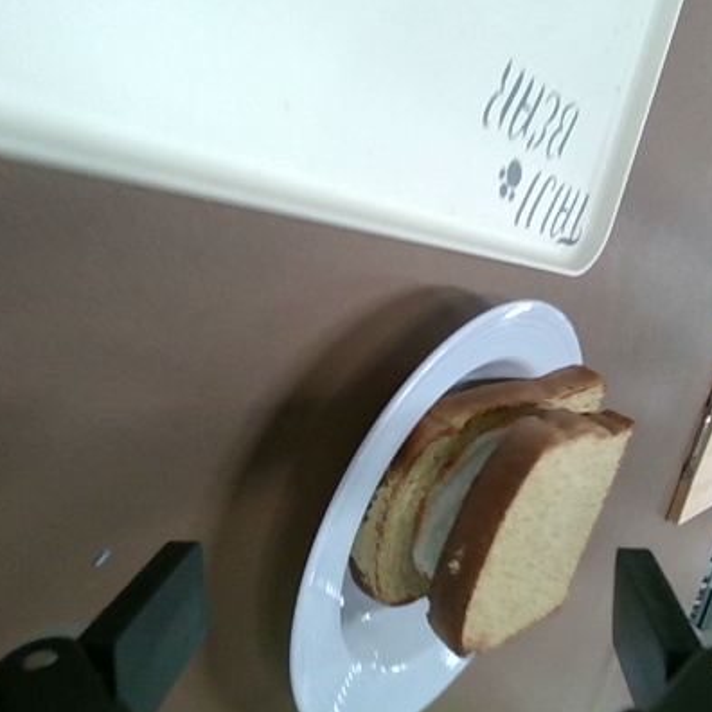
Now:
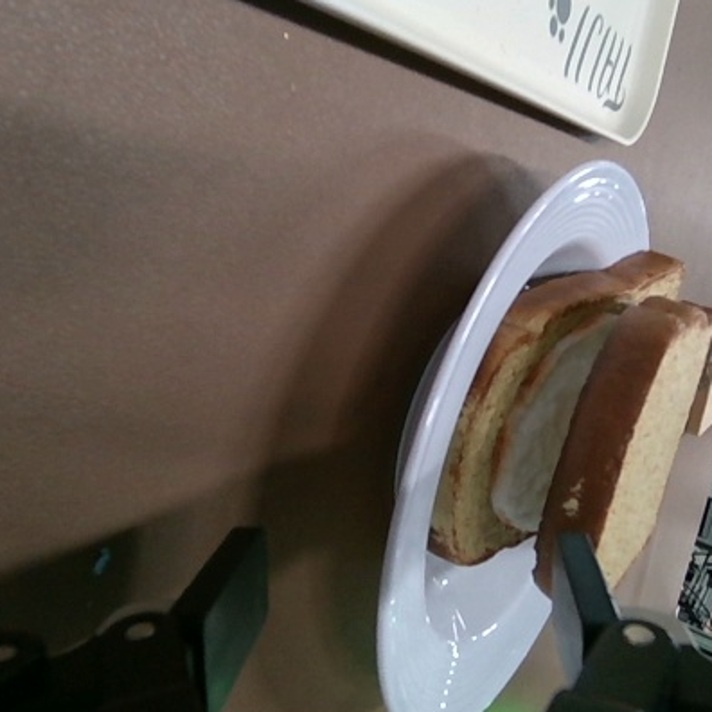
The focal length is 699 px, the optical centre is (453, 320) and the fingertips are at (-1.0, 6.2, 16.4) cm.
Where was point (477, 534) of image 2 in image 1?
[398, 581]
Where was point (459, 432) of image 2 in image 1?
[382, 498]
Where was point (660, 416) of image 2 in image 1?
[543, 505]
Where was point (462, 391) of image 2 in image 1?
[381, 468]
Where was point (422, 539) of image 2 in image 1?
[337, 575]
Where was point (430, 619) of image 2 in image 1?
[346, 643]
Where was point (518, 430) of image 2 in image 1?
[436, 502]
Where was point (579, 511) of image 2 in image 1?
[460, 571]
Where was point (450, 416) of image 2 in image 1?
[367, 485]
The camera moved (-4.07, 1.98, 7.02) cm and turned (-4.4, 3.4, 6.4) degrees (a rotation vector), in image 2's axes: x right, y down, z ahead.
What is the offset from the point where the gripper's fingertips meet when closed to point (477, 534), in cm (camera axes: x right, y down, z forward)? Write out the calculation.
Match in image 1: (398, 581)
Lens distortion: small
Without the rotation = (398, 581) rotated by (4.4, -3.4, -6.4) degrees = (384, 529)
Disparity in x = 384 - 477 = -93 px
Pixels from centre = 384 - 453 = -69 px
Depth = (focal length · move right - pixels from centre · move ahead) / disparity = (699 · (-4.07) - (-69) · 7.02) / (-93) = (-2844.93 - (-484.38)) / (-93) = -2360.55 / (-93) = 25.4 cm
Right of the camera = (x - centre x) · depth / focal length = (477 - 453) · 25.4 / 699 = 0.9 cm
Down from the camera = (y - centre y) · depth / focal length = (534 - 320) · 25.4 / 699 = 7.8 cm
From the fingertips = (right, down, depth) - fingertips = (0.9, 7.8, 25.4) - (-1.0, 6.2, 16.4) = (1.9, 1.6, 9.0) cm
Would closing now pinch that exact spot? no
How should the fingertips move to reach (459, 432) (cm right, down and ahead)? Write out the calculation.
Match in image 1: (382, 498)
Lens distortion: small
Without the rotation = (382, 498) rotated by (4.4, -3.4, -6.4) degrees = (359, 452)
Disparity in x = 359 - 459 = -100 px
Pixels from centre = 359 - 453 = -94 px
Depth = (focal length · move right - pixels from centre · move ahead) / disparity = (699 · (-4.07) - (-94) · 7.02) / (-100) = (-2844.93 - (-659.88)) / (-100) = -2185.05 / (-100) = 21.9 cm
Right of the camera = (x - centre x) · depth / focal length = (459 - 453) · 21.9 / 699 = 0.2 cm
Down from the camera = (y - centre y) · depth / focal length = (432 - 320) · 21.9 / 699 = 3.5 cm
From the fingertips = (right, down, depth) - fingertips = (0.2, 3.5, 21.9) - (-1.0, 6.2, 16.4) = (1.2, -2.7, 5.5) cm
Would closing now pinch that exact spot? no
